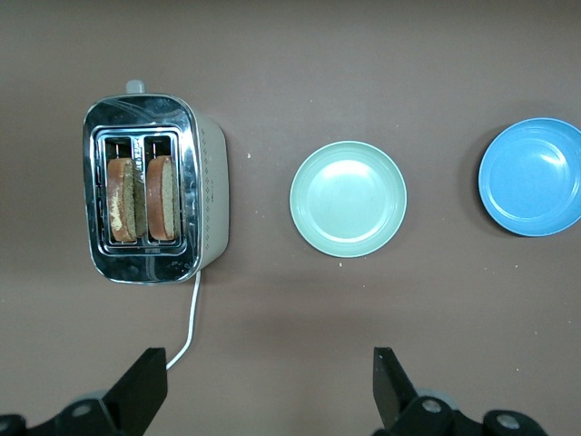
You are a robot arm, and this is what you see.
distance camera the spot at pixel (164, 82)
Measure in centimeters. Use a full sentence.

Along the camera's viewing axis, the spot at pixel (164, 82) is 61.7 cm out.

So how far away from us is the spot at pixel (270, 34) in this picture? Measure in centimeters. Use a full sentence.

The distance from the camera to the spot at pixel (270, 34) is 60.3 cm.

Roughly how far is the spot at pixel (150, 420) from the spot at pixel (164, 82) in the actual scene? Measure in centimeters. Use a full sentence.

The vector from the spot at pixel (150, 420) to the spot at pixel (164, 82) has a length of 60.8 cm.

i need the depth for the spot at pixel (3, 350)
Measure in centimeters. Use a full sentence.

From the lens, the spot at pixel (3, 350) is about 67.7 cm away.

